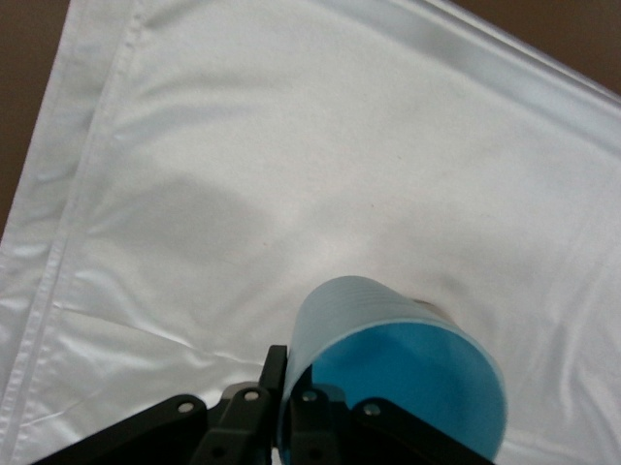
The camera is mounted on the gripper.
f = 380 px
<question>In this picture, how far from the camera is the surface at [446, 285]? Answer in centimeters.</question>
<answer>35.9 centimetres</answer>
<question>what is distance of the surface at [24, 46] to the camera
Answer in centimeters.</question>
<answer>29.3 centimetres</answer>
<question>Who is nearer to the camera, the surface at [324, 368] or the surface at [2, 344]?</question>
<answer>the surface at [324, 368]</answer>
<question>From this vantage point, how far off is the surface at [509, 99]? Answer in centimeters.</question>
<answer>32.0 centimetres</answer>
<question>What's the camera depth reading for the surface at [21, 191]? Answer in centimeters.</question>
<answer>31.8 centimetres</answer>
